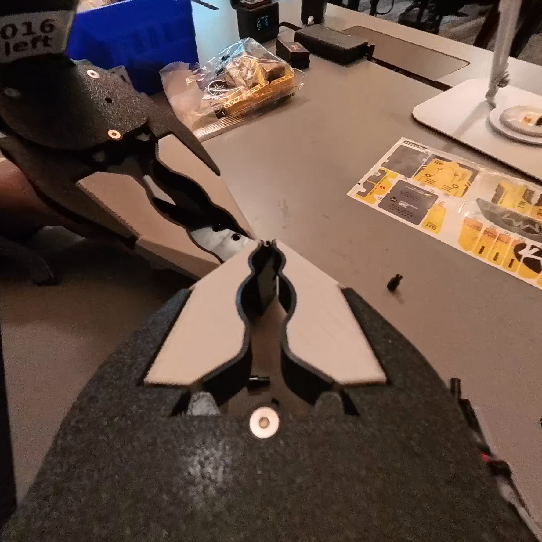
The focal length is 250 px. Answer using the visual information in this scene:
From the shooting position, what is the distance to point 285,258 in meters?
0.12

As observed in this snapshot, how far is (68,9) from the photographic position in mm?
113

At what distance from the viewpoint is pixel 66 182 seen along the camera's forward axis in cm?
12.2

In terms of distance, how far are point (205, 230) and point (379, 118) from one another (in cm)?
30.6

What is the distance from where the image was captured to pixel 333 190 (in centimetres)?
26.0

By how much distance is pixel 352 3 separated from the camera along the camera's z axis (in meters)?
1.81

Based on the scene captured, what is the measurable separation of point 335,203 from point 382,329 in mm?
194

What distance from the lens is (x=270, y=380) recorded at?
6.52 inches

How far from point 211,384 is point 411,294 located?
0.18 meters

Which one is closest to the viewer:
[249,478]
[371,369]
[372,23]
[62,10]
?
[249,478]

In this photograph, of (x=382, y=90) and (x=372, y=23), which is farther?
(x=372, y=23)

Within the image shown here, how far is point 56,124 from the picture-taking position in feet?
0.41

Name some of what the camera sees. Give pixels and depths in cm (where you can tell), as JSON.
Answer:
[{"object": "beam", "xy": [229, 233], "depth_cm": 16.3}, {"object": "small black pin", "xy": [266, 243]}]

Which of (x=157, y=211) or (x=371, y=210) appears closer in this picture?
(x=157, y=211)

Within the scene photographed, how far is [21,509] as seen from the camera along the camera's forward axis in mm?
50

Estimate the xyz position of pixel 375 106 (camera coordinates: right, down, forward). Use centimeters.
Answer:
(14.7, -23.1, 34.1)

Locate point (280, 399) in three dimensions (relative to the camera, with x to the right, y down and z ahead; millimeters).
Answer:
(6, 83, 161)

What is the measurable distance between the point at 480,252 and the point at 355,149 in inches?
6.82
